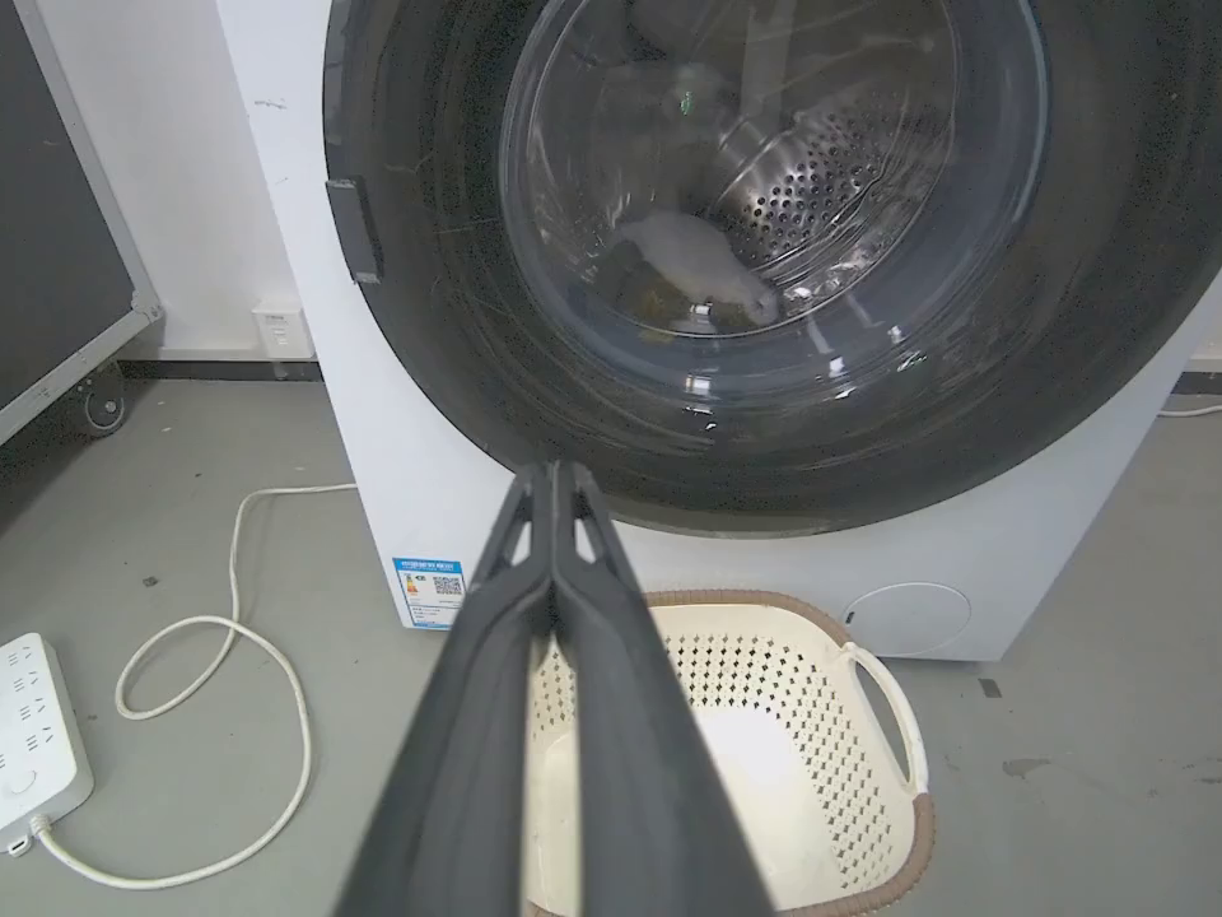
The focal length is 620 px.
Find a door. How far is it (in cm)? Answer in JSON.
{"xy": [414, 331], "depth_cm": 41.0}
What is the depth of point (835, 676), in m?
0.501
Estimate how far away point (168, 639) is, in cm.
71.6
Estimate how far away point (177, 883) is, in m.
0.511
